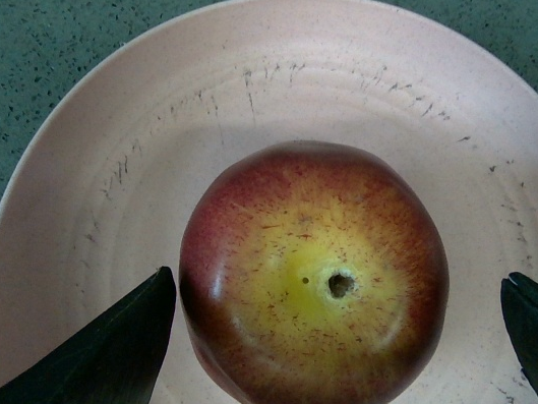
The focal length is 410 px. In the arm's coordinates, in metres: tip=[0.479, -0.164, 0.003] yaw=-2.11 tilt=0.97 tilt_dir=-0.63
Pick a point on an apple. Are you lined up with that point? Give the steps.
Apple: at (314, 280)
Spot straight below the gripper: (332, 284)
Gap right in the picture ~ -0.006 m
Gap up in the picture ~ -0.001 m
Picture right, in the arm's axes = (cos(yaw), sin(yaw)) = (cos(-2.11), sin(-2.11)) = (-0.513, -0.858)
Picture up, in the arm's axes = (-sin(yaw), cos(yaw)) = (0.858, -0.513)
Move = gap right * picture right + gap up * picture up = -0.006 * (-0.513, -0.858) + (-0.001) * (0.858, -0.513) = (0.002, 0.006) m
New position = tip + move = (0.479, -0.164) + (0.002, 0.006) = (0.481, -0.158) m
Length of the move = sqrt(0.002**2 + 0.006**2) = 0.006 m
Lined up (within 0.02 m)? 0.006 < 0.02, so yes
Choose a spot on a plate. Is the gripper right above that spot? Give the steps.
Plate: at (238, 76)
Spot straight below the gripper: (332, 284)
Gap right in the picture ~ -0.030 m
Gap up in the picture ~ 0.102 m
Picture right, in the arm's axes = (cos(yaw), sin(yaw)) = (cos(-2.11), sin(-2.11)) = (-0.513, -0.858)
Picture up, in the arm's axes = (-sin(yaw), cos(yaw)) = (0.858, -0.513)
Move = gap right * picture right + gap up * picture up = -0.030 * (-0.513, -0.858) + 0.102 * (0.858, -0.513) = (0.103, -0.027) m
New position = tip + move = (0.479, -0.164) + (0.103, -0.027) = (0.582, -0.191) m
Length of the move = sqrt(0.103**2 + (-0.027)**2) = 0.106 m
Lined up (within 0.02 m)? 0.106 >= 0.02, so no
